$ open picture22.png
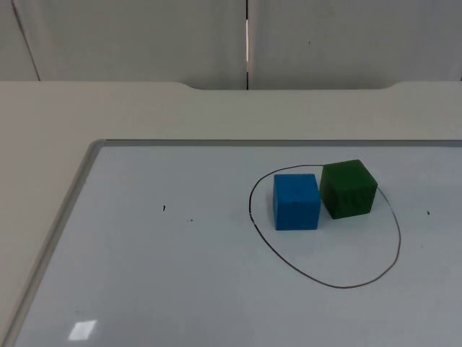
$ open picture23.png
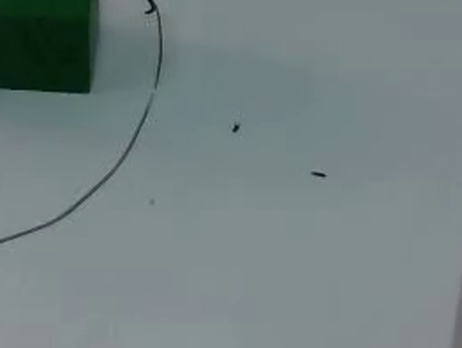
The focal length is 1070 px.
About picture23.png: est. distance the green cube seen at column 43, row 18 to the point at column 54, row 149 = 61 millimeters
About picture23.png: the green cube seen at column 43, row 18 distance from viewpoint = 468 millimeters
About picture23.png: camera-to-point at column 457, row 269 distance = 461 millimeters
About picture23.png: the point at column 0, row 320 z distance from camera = 426 millimeters
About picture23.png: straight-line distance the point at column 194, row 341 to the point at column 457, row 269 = 117 millimeters
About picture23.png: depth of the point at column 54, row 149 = 487 millimeters
